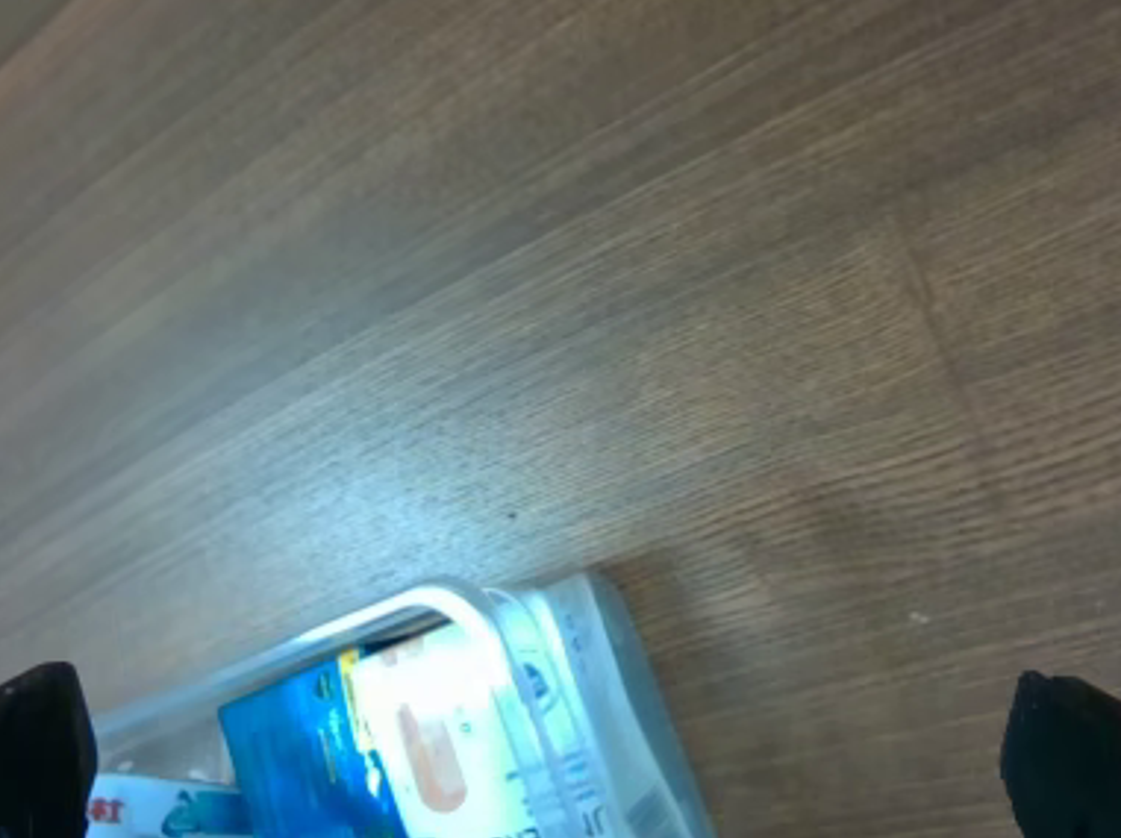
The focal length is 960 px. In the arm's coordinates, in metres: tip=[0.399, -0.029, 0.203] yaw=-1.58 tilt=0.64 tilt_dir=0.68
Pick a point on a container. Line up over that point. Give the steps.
Container: pixel (554, 663)
Spot straight below the gripper: (881, 517)
Error right in the image ≈ -0.090 m
Error up in the image ≈ -0.044 m
Image right, in the arm's axes = (cos(yaw), sin(yaw)) = (cos(-1.58), sin(-1.58)) = (-0.009, -1.000)
Image up, in the arm's axes = (-sin(yaw), cos(yaw)) = (1.000, -0.009)
Move = error right · image right + error up · image up = -0.090 · (-0.009, -1.000) + (-0.044) · (1.000, -0.009) = (-0.043, 0.090) m
Goal = tip + move = (0.399, -0.029) + (-0.043, 0.090) = (0.356, 0.061) m
Distance to move = √((-0.043)² + 0.090²) = 0.100 m
Lined up already (within 0.02 m)? 0.100 ≥ 0.02, so no
